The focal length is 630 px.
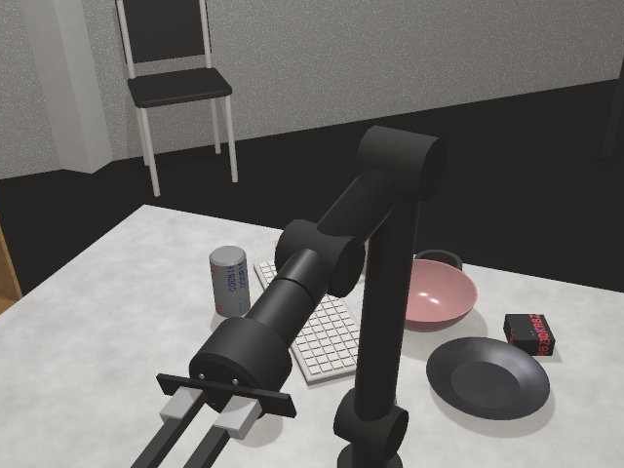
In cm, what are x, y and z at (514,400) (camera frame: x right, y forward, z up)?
(30.4, 96.4, -25.0)

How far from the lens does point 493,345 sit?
1050 mm

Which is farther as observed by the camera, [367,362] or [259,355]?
[367,362]

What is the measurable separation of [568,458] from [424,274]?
41.9cm

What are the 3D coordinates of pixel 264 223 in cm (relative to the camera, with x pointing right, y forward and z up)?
(-20.3, 267.6, 4.4)

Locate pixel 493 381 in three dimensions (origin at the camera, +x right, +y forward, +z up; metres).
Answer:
(0.283, 0.998, -0.231)

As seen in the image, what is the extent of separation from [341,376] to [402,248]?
1.342ft

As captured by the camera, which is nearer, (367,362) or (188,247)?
(367,362)

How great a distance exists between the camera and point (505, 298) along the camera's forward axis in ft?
3.90

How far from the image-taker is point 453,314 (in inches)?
44.52

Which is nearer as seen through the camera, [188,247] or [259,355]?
[259,355]

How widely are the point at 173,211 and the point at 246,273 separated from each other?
18.39 inches

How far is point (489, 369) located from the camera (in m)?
1.02

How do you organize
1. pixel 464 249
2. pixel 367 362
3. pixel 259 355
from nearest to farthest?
pixel 259 355 → pixel 367 362 → pixel 464 249

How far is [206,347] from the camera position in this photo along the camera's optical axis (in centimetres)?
51.0

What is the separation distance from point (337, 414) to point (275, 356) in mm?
297

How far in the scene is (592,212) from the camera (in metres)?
2.69

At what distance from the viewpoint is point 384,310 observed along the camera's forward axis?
0.69m

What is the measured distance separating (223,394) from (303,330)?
59.3 centimetres

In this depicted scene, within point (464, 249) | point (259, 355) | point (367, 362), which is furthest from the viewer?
point (464, 249)

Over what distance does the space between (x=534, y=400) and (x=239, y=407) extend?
2.011ft

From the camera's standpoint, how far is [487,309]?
116.1 centimetres

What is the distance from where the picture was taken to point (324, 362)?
1.02 meters
